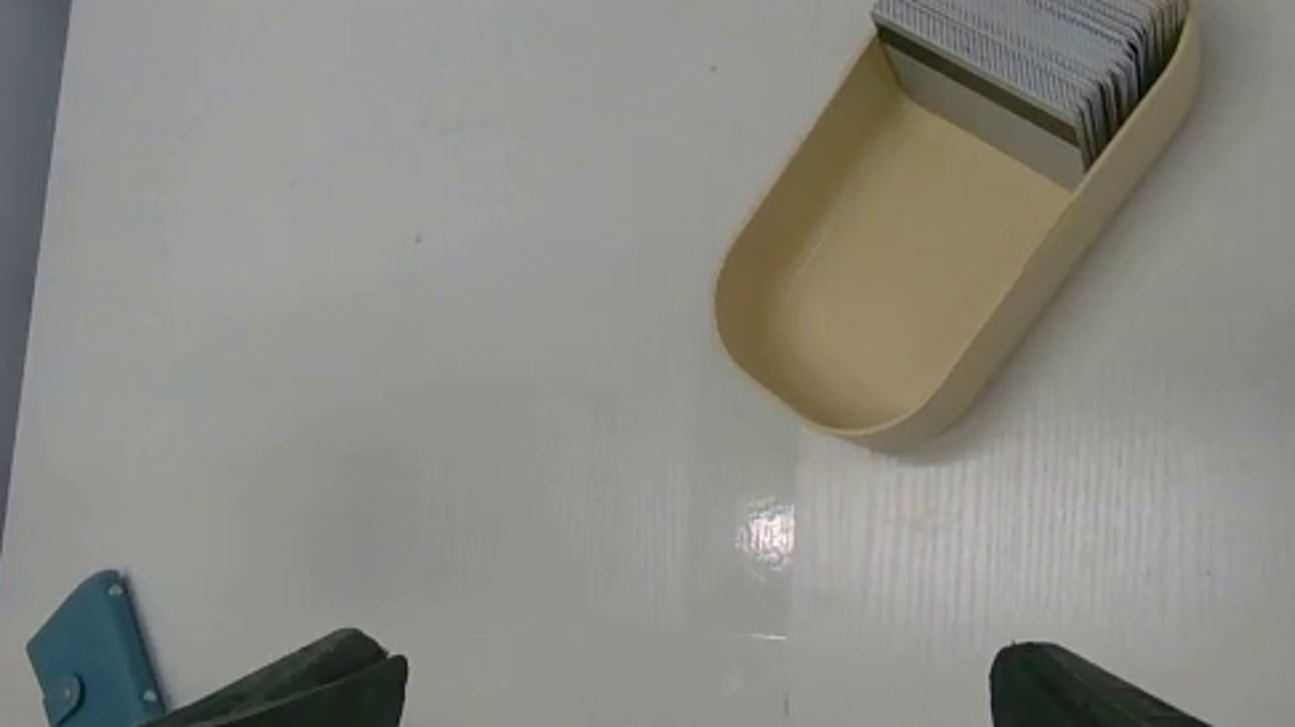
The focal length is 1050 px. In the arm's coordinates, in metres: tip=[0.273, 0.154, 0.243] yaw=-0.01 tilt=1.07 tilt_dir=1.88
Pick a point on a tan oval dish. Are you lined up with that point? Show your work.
Tan oval dish: pixel (904, 251)
Where the gripper would land if lowered straight down: (1050, 646)
Offset right in the picture ≈ -0.048 m
Offset up in the picture ≈ 0.147 m
Picture right, in the arm's axes = (cos(yaw), sin(yaw)) = (cos(-0.01), sin(-0.01)) = (1.000, -0.010)
Picture up, in the arm's axes = (-sin(yaw), cos(yaw)) = (0.010, 1.000)
Move = offset right * picture right + offset up * picture up = -0.048 * (1.000, -0.010) + 0.147 * (0.010, 1.000) = (-0.047, 0.147) m
Goal = tip + move = (0.273, 0.154) + (-0.047, 0.147) = (0.226, 0.301) m
Distance to move = sqrt((-0.047)^2 + 0.147^2) = 0.154 m
Lined up (within 0.02 m)? 0.154 >= 0.02, so no
